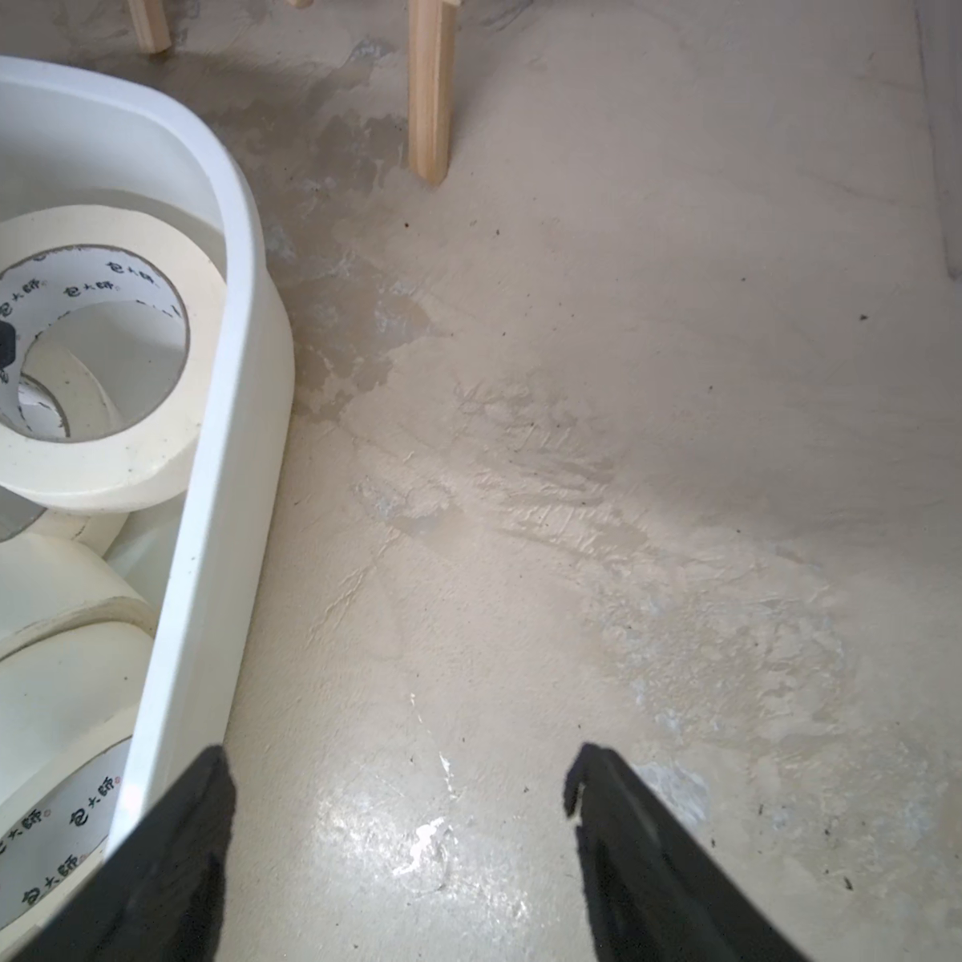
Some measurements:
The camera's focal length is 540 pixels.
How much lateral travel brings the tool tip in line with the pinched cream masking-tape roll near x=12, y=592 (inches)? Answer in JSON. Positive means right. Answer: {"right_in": -5.2}
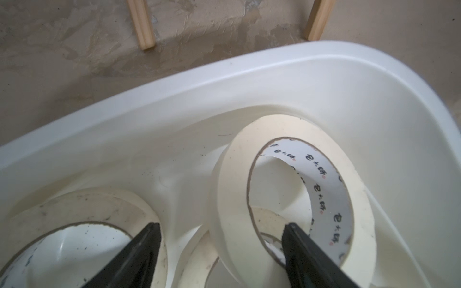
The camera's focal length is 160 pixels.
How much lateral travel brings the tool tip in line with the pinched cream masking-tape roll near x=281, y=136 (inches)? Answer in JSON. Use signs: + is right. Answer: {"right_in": 1.6}
